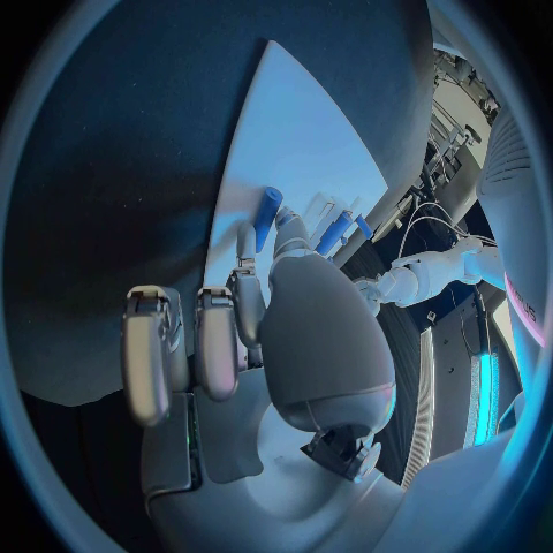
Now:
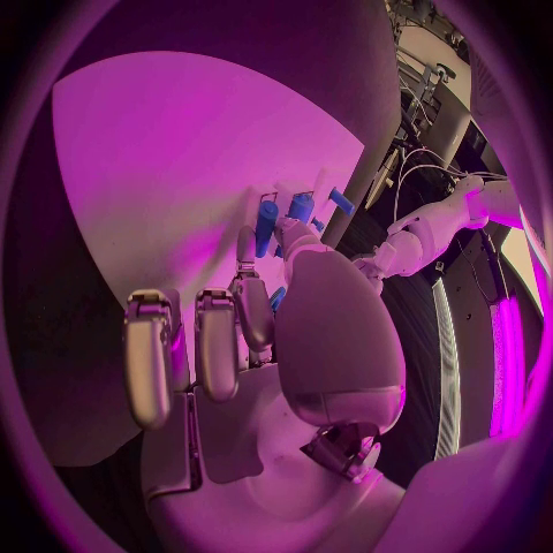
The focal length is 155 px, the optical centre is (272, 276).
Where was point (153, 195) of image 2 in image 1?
[278, 167]
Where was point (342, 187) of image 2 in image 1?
[364, 215]
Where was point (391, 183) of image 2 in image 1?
[399, 225]
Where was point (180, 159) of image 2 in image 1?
[300, 155]
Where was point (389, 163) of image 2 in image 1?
[402, 206]
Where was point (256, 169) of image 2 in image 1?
[327, 182]
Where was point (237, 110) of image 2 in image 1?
[334, 141]
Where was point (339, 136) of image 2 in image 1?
[374, 176]
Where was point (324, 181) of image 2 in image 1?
[357, 206]
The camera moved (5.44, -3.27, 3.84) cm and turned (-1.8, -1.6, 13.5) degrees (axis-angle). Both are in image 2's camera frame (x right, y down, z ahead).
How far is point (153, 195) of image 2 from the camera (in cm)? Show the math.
Match in image 1: (278, 167)
Lens distortion: too large to triangulate
Depth by eye ≈ 6.3 cm
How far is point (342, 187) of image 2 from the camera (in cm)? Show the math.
Match in image 1: (364, 215)
Lens distortion: too large to triangulate
Depth by eye ≈ 27.1 cm
